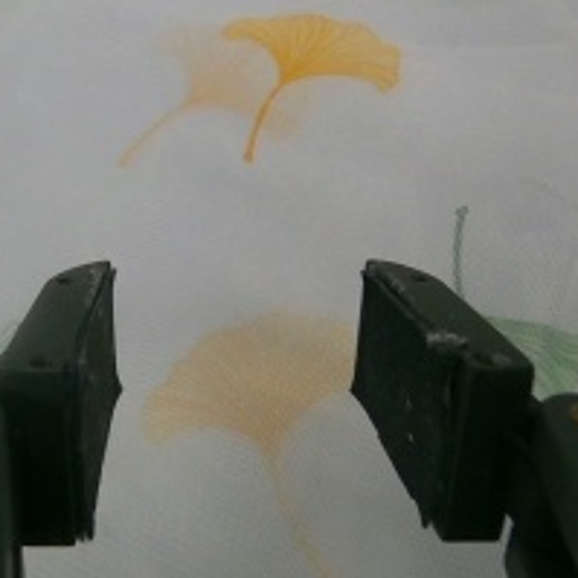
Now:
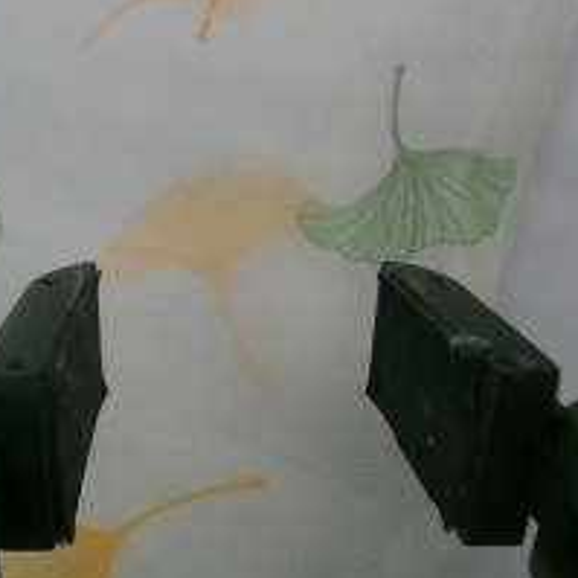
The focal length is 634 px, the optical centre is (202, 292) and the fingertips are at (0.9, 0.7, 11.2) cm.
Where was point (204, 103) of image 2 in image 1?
[251, 234]
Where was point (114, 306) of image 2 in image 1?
[157, 469]
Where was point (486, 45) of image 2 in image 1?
[552, 184]
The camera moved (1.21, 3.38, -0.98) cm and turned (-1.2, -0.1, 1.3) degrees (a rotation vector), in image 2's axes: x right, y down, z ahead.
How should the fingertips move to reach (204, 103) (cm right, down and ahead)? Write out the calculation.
In image 1: (251, 234)
Lens distortion: small
Corrected for the turn = (251, 234) rotated by (1.2, 0.1, -1.3) degrees = (251, 219)
Parallax in y = 219 - 103 = 116 px
Pixels from centre = 219 - 292 = -73 px
Depth = (focal length · move down - pixels from centre · move ahead) / parallax = (634 · 3.38 - (-73) · (-0.98)) / 116 = (2142.92 - 71.54) / 116 = 2071.38 / 116 = 17.9 cm
Right of the camera = (x - centre x) · depth / focal length = (204 - 202) · 17.9 / 634 = 0.1 cm
Down from the camera = (y - centre y) · depth / focal length = (103 - 292) · 17.9 / 634 = -5.3 cm
Offset = (right, down, depth) - fingertips = (0.1, -5.3, 17.9) - (0.9, 0.7, 11.2) = (-0.8, -6.0, 6.7) cm
Would the fingertips close on that exact spot? no
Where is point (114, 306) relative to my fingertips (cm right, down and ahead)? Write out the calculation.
In image 1: (157, 469)
Lens distortion: small
Corrected for the turn = (157, 469) rotated by (1.2, 0.1, -1.3) degrees = (162, 456)
Parallax in y = 456 - 306 = 150 px
Pixels from centre = 456 - 292 = 164 px
Depth = (focal length · move down - pixels from centre · move ahead) / parallax = (634 · 3.38 - 164 · (-0.98)) / 150 = (2142.92 - (-160.72)) / 150 = 2303.64 / 150 = 15.4 cm
Right of the camera = (x - centre x) · depth / focal length = (114 - 202) · 15.4 / 634 = -2.1 cm
Down from the camera = (y - centre y) · depth / focal length = (306 - 292) · 15.4 / 634 = 0.3 cm
Offset = (right, down, depth) - fingertips = (-2.1, 0.3, 15.4) - (0.9, 0.7, 11.2) = (-3.0, -0.4, 4.2) cm
Would the fingertips close on that exact spot? no
